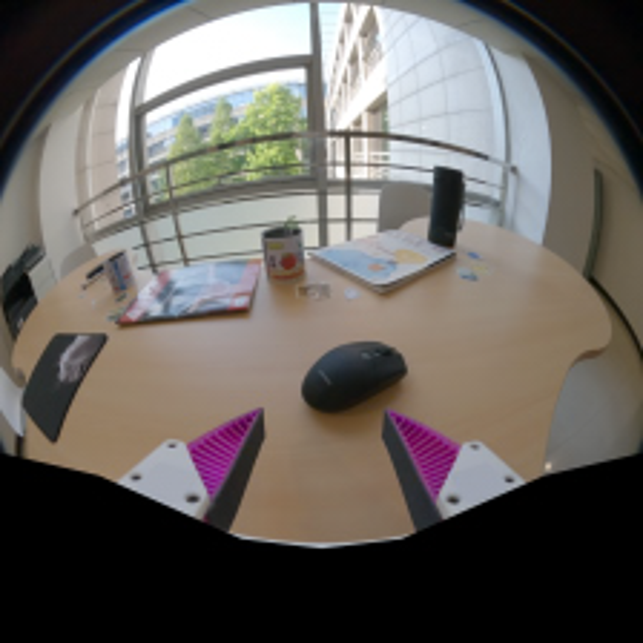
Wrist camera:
(1) width of the mouse? No need to be exact.
Solution: 52 mm
(2) nearer the camera? the book at pixel (216, 285) or the mouse
Solution: the mouse
(3) Length of the straight line joining the book at pixel (216, 285) and the mouse at pixel (343, 377)? No need to be exact.
Solution: 320 mm
